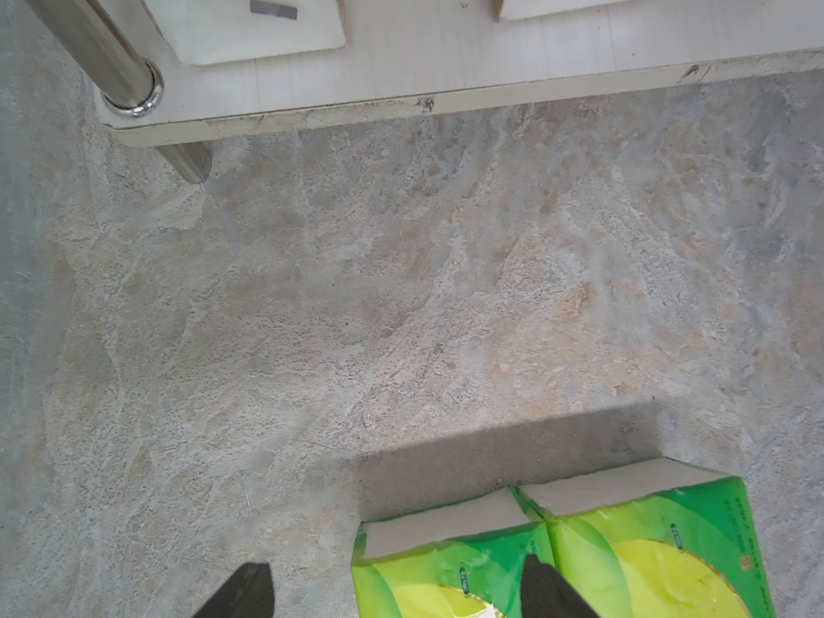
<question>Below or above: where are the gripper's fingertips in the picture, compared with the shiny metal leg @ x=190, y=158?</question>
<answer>below</answer>
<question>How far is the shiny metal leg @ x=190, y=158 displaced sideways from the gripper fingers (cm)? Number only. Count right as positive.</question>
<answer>-12.7</answer>
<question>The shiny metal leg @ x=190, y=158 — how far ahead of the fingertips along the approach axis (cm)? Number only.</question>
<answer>20.1</answer>
